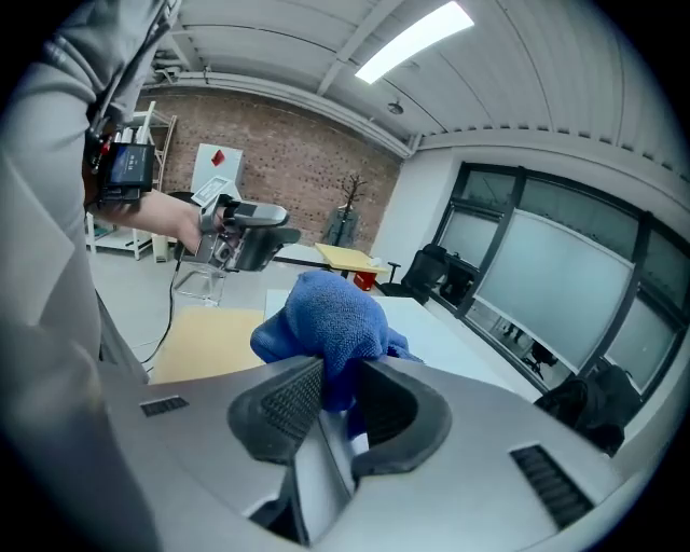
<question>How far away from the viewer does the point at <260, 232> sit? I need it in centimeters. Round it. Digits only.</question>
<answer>25</answer>
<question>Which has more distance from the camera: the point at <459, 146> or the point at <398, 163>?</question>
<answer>point at <398, 163></answer>
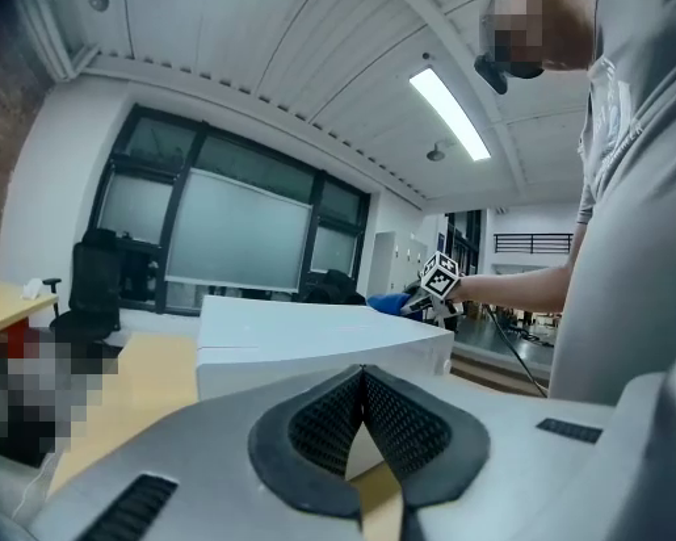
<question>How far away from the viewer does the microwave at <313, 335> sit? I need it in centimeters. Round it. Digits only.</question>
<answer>26</answer>
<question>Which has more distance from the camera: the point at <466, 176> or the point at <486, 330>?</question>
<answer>point at <486, 330></answer>
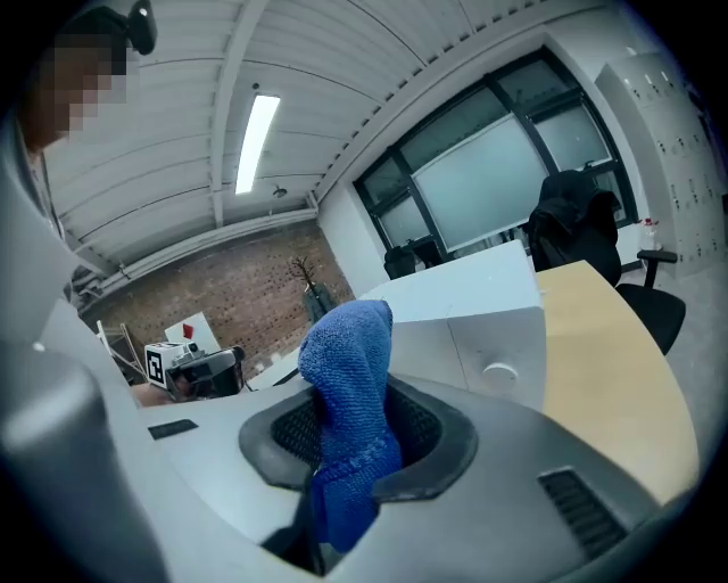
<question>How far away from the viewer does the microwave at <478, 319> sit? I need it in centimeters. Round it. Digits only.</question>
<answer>16</answer>
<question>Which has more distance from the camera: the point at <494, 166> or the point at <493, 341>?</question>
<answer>point at <494, 166></answer>
